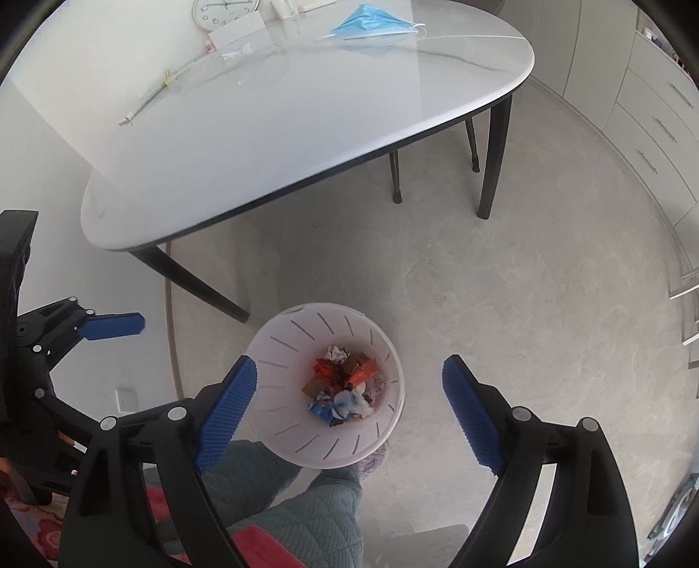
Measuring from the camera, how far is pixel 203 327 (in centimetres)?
108.6

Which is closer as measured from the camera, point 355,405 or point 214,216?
point 214,216

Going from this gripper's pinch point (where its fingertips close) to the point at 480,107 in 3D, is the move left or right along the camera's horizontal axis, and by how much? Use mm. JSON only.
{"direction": "right", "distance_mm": 139}

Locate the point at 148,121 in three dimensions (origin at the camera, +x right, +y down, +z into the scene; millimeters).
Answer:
(-507, -425, 443)

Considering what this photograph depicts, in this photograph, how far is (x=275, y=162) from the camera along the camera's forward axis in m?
0.23

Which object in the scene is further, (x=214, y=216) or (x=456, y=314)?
(x=456, y=314)

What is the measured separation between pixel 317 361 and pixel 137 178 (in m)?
0.50

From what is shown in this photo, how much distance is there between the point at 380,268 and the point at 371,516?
3.068 feet

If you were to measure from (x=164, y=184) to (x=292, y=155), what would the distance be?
7.94 inches

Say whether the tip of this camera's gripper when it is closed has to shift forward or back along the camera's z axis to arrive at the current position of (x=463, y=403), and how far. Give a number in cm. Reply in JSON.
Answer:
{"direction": "back", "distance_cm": 4.6}

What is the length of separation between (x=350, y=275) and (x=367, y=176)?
1.588 feet

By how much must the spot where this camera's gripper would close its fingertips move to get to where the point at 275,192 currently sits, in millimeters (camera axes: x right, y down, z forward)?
(-65, -120, 91)

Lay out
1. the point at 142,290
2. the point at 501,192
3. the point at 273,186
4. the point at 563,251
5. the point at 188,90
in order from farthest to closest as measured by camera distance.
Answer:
1. the point at 142,290
2. the point at 501,192
3. the point at 563,251
4. the point at 188,90
5. the point at 273,186

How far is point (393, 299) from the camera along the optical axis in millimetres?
945

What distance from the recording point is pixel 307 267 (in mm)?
1058

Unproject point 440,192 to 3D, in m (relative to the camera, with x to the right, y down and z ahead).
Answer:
(0.391, -0.403, 1.046)

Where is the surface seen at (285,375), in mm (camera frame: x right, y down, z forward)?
(-121, 170, 493)

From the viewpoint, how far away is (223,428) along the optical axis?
0.07 metres

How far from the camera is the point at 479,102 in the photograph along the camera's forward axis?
21.4 centimetres

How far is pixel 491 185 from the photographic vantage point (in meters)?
0.78

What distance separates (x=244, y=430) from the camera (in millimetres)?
885

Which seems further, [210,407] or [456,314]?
[456,314]

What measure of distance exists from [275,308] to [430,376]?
63.2 centimetres

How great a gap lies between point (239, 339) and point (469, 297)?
90.3 cm

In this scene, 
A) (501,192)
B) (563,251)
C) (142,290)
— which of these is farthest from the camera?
(142,290)

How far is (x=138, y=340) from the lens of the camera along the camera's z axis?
0.98 metres

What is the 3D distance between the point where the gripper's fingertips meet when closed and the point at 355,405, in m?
0.43
